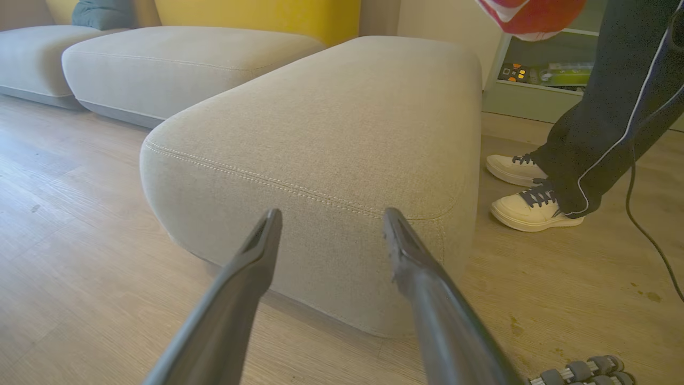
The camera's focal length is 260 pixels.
[INFO] the person at pixel (603, 107) depth: 54.3 cm
[INFO] point (180, 145) or point (331, 218) farther away: Point (180, 145)
[INFO] camera depth of point (123, 154): 97.0 cm
[INFO] point (514, 60) depth: 122.9 cm
[INFO] sensor-to-point (206, 231) distance: 43.1 cm
[INFO] depth reading for point (170, 261): 62.7 cm
[INFO] depth to point (179, 229): 47.7 cm
